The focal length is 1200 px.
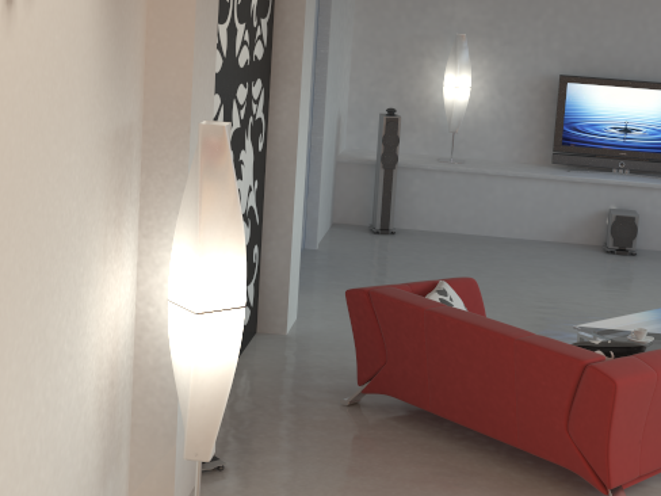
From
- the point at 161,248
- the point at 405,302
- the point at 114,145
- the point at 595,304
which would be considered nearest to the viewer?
the point at 114,145

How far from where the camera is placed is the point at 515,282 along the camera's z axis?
9.77m

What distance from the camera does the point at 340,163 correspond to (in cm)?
1153

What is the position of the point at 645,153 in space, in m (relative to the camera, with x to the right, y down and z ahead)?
(3.06, -0.91, 11.45)

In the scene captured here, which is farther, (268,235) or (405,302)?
(268,235)

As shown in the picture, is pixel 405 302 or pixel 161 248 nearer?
pixel 161 248

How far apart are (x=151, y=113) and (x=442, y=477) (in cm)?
231

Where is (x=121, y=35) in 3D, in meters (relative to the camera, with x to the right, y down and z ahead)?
(-0.79, -0.81, 4.60)

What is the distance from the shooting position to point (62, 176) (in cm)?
413

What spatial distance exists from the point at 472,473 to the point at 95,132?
269cm

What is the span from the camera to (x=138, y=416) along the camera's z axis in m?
5.27

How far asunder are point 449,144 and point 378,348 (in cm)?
573

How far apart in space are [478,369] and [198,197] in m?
1.95

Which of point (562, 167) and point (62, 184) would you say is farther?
point (562, 167)

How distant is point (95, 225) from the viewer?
4530 millimetres

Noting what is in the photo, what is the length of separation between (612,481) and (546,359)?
0.63 meters

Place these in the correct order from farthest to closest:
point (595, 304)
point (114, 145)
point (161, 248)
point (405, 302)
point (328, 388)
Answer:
point (595, 304)
point (328, 388)
point (405, 302)
point (161, 248)
point (114, 145)

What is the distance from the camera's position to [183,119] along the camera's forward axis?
496 centimetres

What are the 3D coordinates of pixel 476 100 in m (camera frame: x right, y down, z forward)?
(1.45, -1.46, 11.81)

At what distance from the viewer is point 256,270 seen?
7872mm

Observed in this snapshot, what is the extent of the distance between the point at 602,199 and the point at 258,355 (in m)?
4.86

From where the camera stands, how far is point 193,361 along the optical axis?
479cm

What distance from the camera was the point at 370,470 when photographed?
5.97 metres
